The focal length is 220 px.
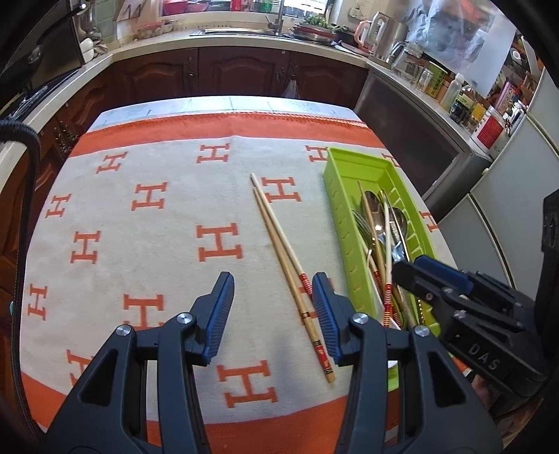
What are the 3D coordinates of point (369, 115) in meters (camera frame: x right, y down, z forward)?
(0.433, -0.471, 0.827)

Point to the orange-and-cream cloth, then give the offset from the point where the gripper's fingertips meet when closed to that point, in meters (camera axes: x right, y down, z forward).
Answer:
(146,251), offset (-0.137, 0.001, 0.072)

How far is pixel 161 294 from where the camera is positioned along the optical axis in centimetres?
18.1

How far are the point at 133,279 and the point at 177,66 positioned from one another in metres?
0.801

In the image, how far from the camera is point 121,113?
358 millimetres

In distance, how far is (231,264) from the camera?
0.701 ft

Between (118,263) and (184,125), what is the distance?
266mm

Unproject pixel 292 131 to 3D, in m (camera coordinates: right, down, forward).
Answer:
(0.035, -0.163, 0.377)

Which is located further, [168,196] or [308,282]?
[168,196]

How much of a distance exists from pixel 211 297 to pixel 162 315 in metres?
0.119

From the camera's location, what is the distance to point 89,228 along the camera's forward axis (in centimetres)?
19.8

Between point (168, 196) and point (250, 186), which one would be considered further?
point (250, 186)

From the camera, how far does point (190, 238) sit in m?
0.222

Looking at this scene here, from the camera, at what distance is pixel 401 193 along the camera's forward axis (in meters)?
0.276

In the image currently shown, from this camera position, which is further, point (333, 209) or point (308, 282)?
point (333, 209)

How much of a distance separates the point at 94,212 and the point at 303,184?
0.296 meters

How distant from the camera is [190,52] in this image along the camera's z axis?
22.63 inches

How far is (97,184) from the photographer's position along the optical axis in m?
0.237
